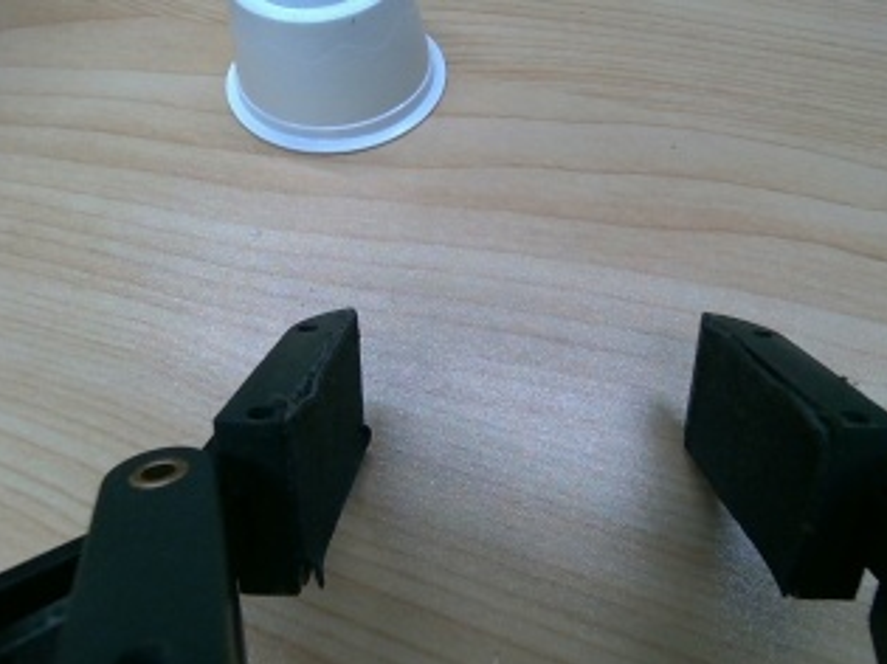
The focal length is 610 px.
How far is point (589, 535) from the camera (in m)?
0.10
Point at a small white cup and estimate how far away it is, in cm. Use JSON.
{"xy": [336, 77], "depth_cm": 12.8}
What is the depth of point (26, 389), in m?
0.11
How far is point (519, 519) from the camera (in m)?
0.10
